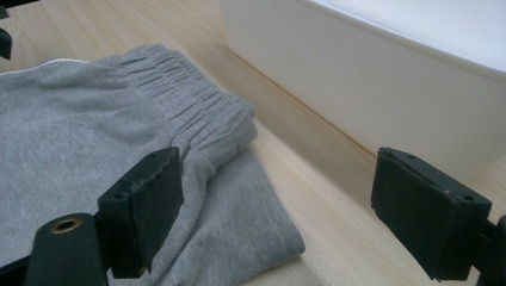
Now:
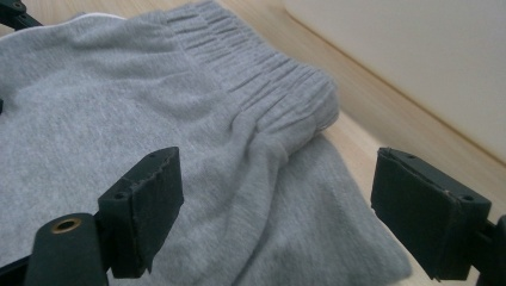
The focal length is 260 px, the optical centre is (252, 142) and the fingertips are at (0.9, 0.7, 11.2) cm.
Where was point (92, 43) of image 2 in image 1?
[57, 83]
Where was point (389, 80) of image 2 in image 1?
[305, 103]
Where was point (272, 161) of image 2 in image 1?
[199, 171]
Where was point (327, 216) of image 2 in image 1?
[244, 211]
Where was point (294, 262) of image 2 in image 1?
[215, 246]
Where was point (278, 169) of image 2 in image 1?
[207, 177]
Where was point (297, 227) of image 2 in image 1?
[218, 219]
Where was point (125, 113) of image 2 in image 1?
[85, 141]
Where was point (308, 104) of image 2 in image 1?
[227, 126]
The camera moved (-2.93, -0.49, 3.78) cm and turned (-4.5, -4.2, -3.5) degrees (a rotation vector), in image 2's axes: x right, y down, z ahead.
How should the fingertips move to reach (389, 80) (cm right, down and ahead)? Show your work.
Match in image 1: (305, 103)
Lens distortion: small
With the camera's turn undone = (305, 103) rotated by (4.5, 4.2, 3.5) degrees = (329, 85)
Shift in x = 329 − 389 = -60 px
Pixels from centre = 329 − 252 = 77 px
Depth = (focal length × move right − pixels from centre × move ahead) / shift = (260 × (-2.93) − 77 × 3.78) / (-60) = (-761.8 − 291.06) / (-60) = -1052.86 / (-60) = 17.5 cm
Right of the camera = (x − centre x) × depth / focal length = (389 − 252) × 17.5 / 260 = 9.2 cm
Down from the camera = (y − centre y) × depth / focal length = (80 − 142) × 17.5 / 260 = -4.2 cm
Offset = (right, down, depth) − fingertips = (9.2, -4.2, 17.5) − (0.9, 0.7, 11.2) = (8.3, -4.9, 6.3) cm
Would closing now pinch that exact spot? no
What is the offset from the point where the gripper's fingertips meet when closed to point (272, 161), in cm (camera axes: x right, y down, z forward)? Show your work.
Match in image 1: (199, 171)
Lens distortion: small
With the camera's turn undone = (199, 171) rotated by (4.5, 4.2, 3.5) degrees = (218, 148)
Shift in x = 218 − 272 = -54 px
Pixels from centre = 218 − 252 = -34 px
Depth = (focal length × move right − pixels from centre × move ahead) / shift = (260 × (-2.93) − (-34) × 3.78) / (-54) = (-761.8 − (-128.52)) / (-54) = -633.28 / (-54) = 11.7 cm
Right of the camera = (x − centre x) × depth / focal length = (272 − 252) × 11.7 / 260 = 0.9 cm
Down from the camera = (y − centre y) × depth / focal length = (161 − 142) × 11.7 / 260 = 0.9 cm
Offset = (right, down, depth) − fingertips = (0.9, 0.9, 11.7) − (0.9, 0.7, 11.2) = (0.0, 0.2, 0.5) cm
Would closing now pinch that exact spot? yes
